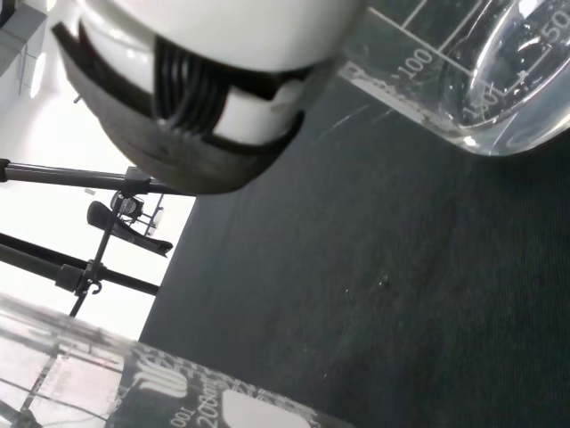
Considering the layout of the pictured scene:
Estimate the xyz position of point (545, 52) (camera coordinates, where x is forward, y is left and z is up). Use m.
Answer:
(0.112, -0.053, 0.033)

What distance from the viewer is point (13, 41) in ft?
14.358

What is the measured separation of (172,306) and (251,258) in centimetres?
19.5

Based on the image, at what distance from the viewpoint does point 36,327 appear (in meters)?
0.100

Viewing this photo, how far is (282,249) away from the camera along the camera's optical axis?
27.0 cm

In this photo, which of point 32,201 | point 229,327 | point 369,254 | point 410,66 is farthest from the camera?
point 32,201

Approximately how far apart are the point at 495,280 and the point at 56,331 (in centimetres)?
9.1

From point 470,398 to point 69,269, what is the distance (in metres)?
0.754

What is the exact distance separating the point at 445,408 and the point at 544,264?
37 mm

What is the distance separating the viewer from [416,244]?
6.22 inches

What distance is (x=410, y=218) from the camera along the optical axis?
0.168 m

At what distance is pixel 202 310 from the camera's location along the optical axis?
370 millimetres

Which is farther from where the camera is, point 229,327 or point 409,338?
point 229,327

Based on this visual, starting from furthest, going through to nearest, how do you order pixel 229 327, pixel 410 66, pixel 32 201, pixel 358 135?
pixel 32 201
pixel 229 327
pixel 358 135
pixel 410 66

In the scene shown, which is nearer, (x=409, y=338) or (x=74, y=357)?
(x=74, y=357)

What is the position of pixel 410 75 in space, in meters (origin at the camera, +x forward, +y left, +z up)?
(0.123, -0.028, 0.031)

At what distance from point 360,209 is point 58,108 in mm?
4684

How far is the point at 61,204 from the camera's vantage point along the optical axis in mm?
4045

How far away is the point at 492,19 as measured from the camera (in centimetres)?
11.0

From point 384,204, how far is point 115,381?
11.6 centimetres

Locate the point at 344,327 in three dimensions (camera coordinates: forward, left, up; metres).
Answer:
(0.175, -0.018, -0.036)

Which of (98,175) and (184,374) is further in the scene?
(98,175)

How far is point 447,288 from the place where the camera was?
0.136m
